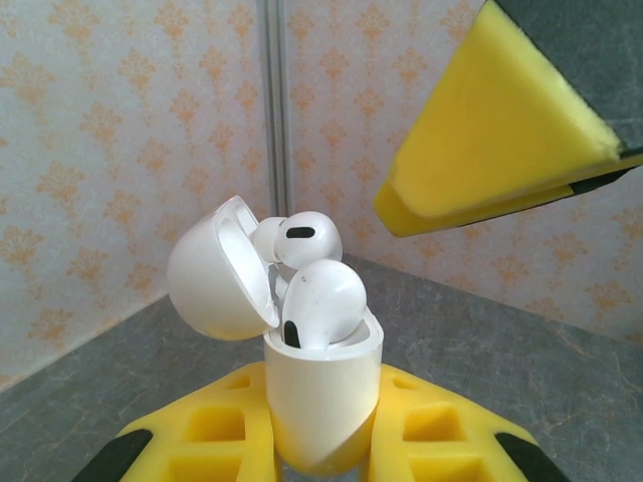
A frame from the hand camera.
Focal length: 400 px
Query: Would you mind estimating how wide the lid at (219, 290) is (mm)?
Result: 17
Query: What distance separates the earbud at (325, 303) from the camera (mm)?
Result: 66
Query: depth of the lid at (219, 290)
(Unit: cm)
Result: 5.8
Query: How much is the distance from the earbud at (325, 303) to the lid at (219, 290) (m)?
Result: 0.018
